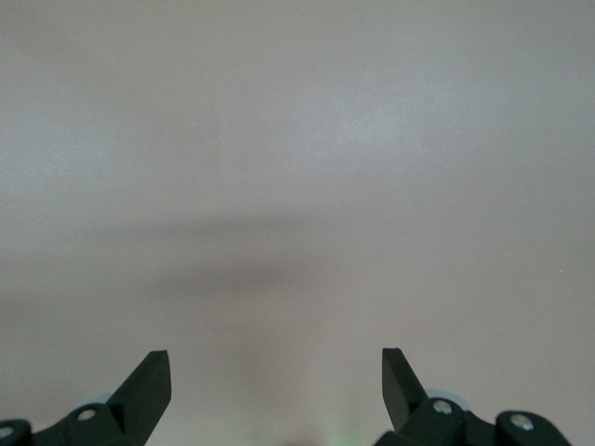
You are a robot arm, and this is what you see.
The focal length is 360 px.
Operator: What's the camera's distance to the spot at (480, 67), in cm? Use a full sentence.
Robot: The depth of the spot at (480, 67) is 57.4 cm.
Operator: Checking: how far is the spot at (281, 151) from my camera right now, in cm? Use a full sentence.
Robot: Looking through the camera, the spot at (281, 151) is about 61.2 cm away.
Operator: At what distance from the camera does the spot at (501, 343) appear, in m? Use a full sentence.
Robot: Looking through the camera, the spot at (501, 343) is about 0.652 m away.
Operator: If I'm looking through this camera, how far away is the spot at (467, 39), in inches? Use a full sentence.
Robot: From where the picture was taken, the spot at (467, 39) is about 22.3 in away.
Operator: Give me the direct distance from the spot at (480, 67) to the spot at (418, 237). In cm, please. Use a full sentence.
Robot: Going straight from the spot at (480, 67) to the spot at (418, 237) covers 29.2 cm.
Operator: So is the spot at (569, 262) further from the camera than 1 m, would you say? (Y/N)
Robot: N
